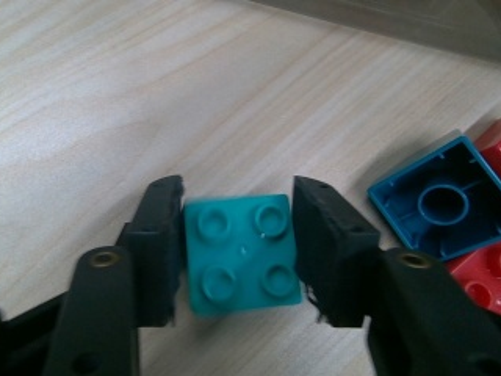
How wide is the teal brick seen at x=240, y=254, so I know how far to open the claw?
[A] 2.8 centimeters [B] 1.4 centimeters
A
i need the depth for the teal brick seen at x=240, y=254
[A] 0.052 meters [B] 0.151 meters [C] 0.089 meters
C
